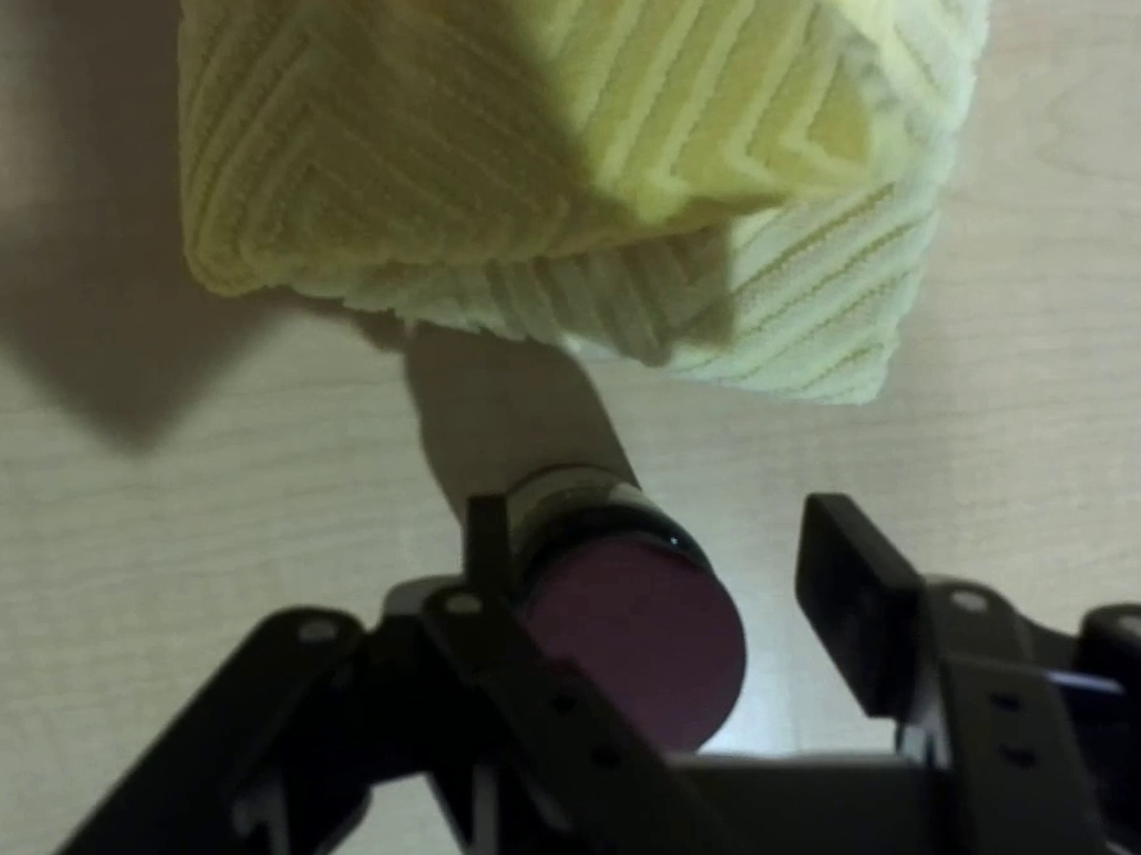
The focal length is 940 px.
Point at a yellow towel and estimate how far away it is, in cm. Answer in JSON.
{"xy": [624, 177], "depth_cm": 19.1}
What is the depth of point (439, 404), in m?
0.249
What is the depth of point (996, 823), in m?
0.076
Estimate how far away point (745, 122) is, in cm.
18.4
